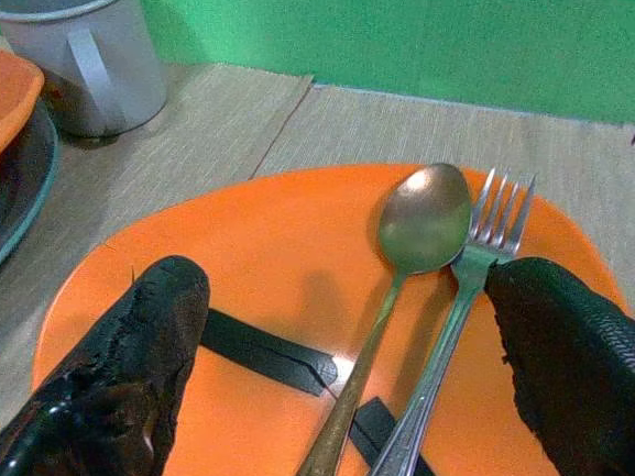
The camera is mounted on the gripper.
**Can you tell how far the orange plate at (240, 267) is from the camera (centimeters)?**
21.2 cm

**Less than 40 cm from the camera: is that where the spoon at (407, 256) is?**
yes

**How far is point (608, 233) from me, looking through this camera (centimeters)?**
23.5 cm

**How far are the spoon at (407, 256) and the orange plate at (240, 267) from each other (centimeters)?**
7.9 cm

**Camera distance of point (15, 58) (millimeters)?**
236 mm

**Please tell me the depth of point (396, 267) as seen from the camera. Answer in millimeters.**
205 mm

